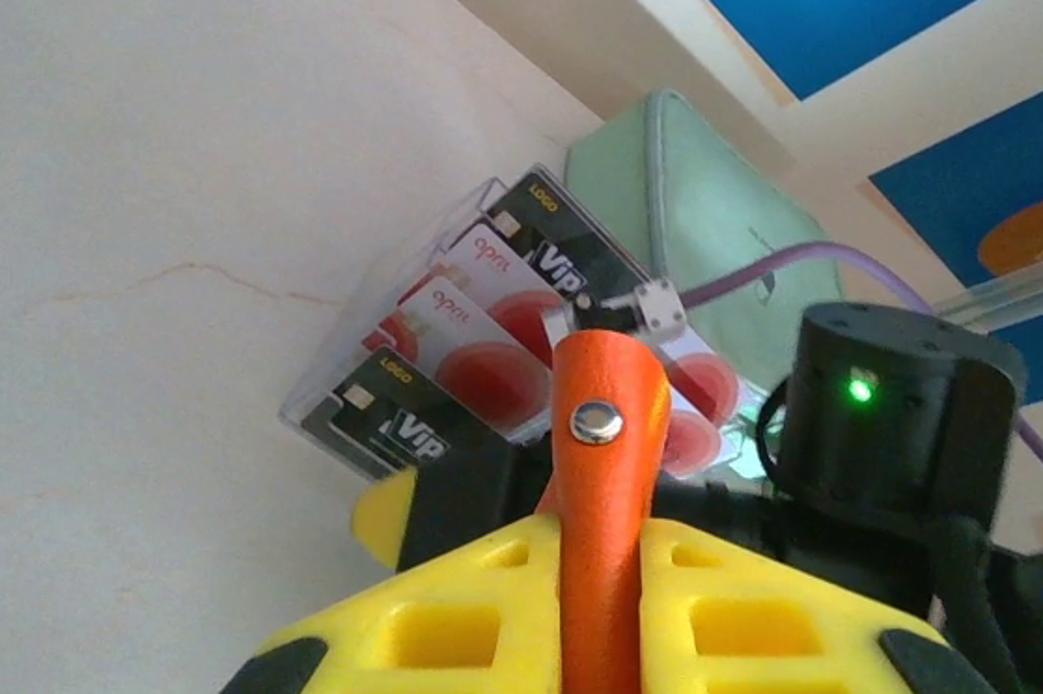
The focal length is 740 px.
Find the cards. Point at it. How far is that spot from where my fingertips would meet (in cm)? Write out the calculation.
Where the fingertips would meet: at (602, 557), depth ≈ 9.4 cm
Cards: at (487, 351), depth ≈ 32.9 cm
Forward = object depth - fingertip depth = 32.9 - 9.4 = 23.5 cm
Right of the fingertips ≈ -4.8 cm
Down from the fingertips ≈ -0.5 cm
Distance = sqrt(forward^2 + right^2 + down^2) = sqrt(23.5^2 + (-4.8)^2 + (-0.5)^2) = 24.0 cm
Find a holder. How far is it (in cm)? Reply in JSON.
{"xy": [605, 435], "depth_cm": 9.0}
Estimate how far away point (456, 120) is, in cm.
48.1
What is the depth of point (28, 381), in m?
0.252
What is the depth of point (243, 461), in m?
0.296
